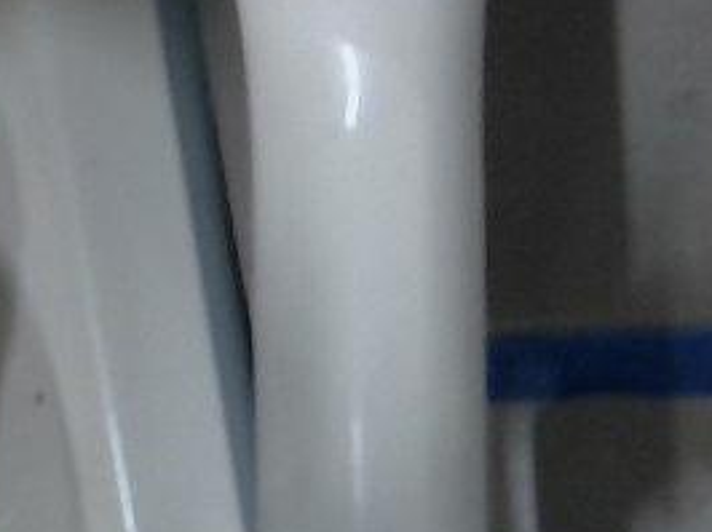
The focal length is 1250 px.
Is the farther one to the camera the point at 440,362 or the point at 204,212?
the point at 204,212

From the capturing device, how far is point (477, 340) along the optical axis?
0.13m

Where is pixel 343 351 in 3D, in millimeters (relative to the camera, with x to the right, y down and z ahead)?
(-1, 8, 121)

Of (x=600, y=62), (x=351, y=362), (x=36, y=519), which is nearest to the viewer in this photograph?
(x=351, y=362)

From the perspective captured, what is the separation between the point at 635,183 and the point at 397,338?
0.05 meters

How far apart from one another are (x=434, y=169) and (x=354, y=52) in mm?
14

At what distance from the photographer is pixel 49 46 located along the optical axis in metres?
0.17

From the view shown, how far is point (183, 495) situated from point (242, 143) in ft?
0.18

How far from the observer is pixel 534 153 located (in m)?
0.16

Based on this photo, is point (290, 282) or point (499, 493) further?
point (499, 493)

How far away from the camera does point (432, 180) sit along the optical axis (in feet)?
0.40

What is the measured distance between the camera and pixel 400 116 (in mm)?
119

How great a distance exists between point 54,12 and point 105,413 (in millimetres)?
60

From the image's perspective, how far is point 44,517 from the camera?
0.20m

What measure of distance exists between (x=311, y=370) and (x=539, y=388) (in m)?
0.06

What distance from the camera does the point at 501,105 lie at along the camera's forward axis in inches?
6.44

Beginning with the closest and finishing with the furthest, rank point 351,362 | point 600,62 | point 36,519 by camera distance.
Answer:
point 351,362 → point 600,62 → point 36,519

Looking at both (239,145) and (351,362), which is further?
(239,145)

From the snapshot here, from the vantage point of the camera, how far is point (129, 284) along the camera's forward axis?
0.18m

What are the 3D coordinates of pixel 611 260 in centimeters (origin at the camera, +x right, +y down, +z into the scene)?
(3.3, -0.1, 16.3)

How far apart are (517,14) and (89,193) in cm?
6.6

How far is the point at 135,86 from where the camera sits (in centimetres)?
17.3

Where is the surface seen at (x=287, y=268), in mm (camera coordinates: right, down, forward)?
(-7, 0, 123)
